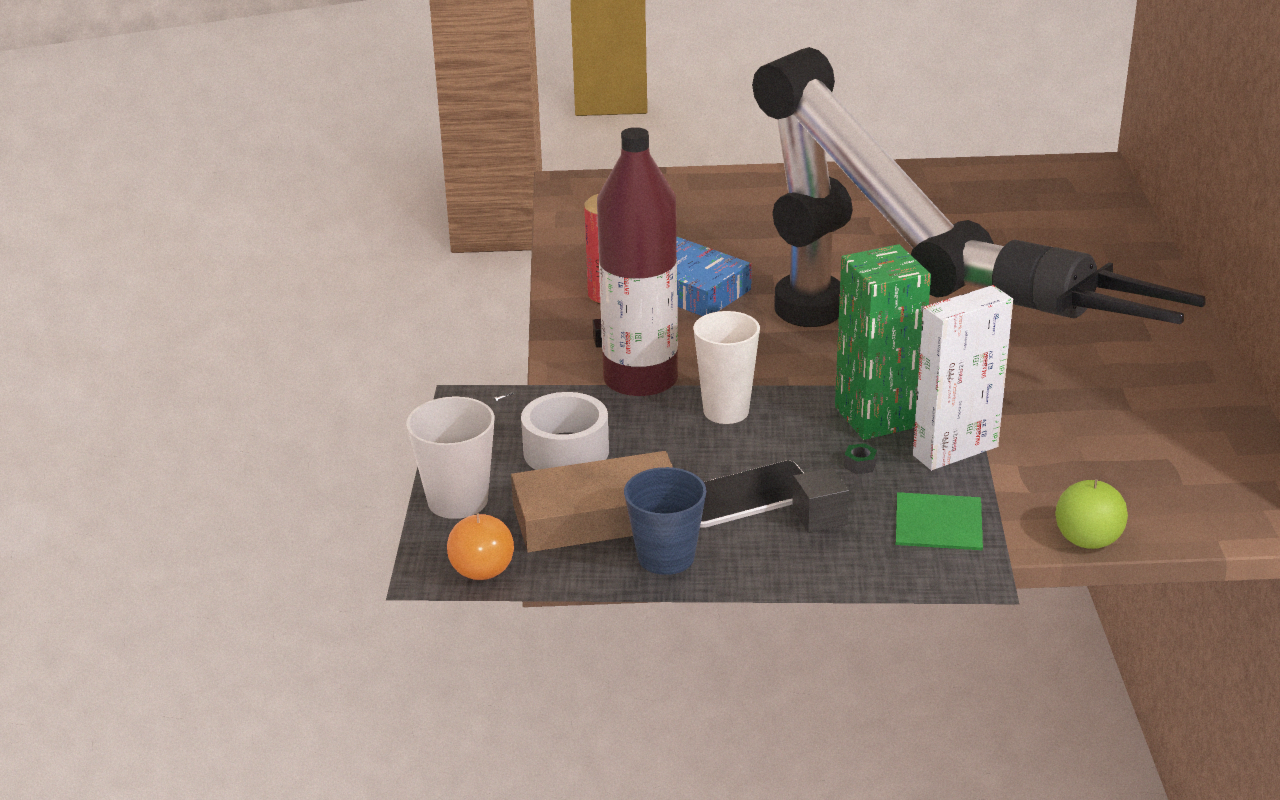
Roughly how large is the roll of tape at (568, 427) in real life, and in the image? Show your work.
True span: about 9.3 cm
Endpoints: (522, 434), (607, 422)
Apparent span = sqrt((607 - 522)^2 + (434 - 422)^2) = 86 px
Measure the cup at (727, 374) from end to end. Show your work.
True span: about 12.6 cm
Endpoints: (727, 311), (727, 423)
Apparent span = 423 - 311 = 112 px
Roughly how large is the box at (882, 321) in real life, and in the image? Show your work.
True span: about 21.1 cm
Endpoints: (878, 436), (886, 247)
Apparent span = sqrt((886 - 878)^2 + (436 - 247)^2) = 189 px
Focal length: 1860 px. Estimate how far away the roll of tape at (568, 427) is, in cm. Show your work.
Depth = focal length * true span / apparent span = 1860 * 9.3 / 86 = 201.1 cm
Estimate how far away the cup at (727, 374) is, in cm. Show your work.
Depth = focal length * true span / apparent span = 1860 * 12.6 / 112 = 209.2 cm
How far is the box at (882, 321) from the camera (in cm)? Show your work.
Depth = focal length * true span / apparent span = 1860 * 21.1 / 189 = 207.7 cm
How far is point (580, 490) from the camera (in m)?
1.921
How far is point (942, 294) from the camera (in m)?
2.048
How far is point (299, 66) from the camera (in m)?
4.799
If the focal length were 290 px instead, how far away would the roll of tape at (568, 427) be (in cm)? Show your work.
Depth = focal length * true span / apparent span = 290 * 9.3 / 86 = 31.4 cm
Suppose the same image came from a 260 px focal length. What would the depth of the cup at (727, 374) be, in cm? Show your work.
Depth = focal length * true span / apparent span = 260 * 12.6 / 112 = 29.2 cm
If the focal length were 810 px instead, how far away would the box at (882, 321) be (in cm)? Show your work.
Depth = focal length * true span / apparent span = 810 * 21.1 / 189 = 90.4 cm
